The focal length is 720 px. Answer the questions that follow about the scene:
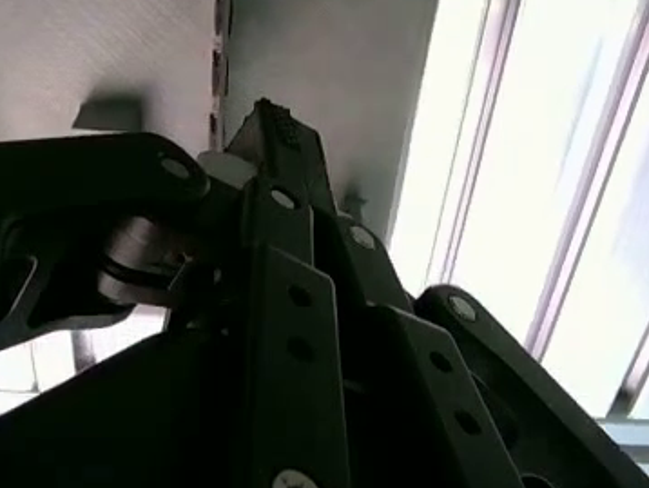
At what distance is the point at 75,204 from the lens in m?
0.095

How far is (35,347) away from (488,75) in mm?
176

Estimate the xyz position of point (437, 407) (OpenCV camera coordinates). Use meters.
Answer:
(0.013, 0.019, 0.090)

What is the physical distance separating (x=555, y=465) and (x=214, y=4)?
12.6cm

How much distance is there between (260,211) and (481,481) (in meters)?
0.054

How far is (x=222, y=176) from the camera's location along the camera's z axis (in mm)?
131

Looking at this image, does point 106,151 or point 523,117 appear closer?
point 106,151

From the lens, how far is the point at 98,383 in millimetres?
76

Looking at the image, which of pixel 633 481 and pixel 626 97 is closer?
pixel 633 481

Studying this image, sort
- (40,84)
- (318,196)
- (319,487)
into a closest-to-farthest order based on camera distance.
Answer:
(319,487)
(318,196)
(40,84)

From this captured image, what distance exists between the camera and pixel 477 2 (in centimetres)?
18.7

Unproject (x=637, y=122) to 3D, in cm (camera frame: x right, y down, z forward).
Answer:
(8.7, -3.4, 21.2)

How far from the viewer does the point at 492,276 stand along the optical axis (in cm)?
24.1

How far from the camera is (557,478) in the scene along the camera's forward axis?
106mm

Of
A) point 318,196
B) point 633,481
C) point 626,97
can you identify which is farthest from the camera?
point 626,97

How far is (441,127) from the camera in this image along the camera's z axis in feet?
0.680

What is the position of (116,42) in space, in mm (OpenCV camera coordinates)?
(-53, -52, 178)

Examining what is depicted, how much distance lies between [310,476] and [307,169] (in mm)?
83

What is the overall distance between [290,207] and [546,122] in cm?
11.3

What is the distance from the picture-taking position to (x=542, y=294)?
248mm

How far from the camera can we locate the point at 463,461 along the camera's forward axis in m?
0.082

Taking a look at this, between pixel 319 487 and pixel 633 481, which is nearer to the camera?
pixel 319 487

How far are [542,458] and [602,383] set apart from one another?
0.592ft
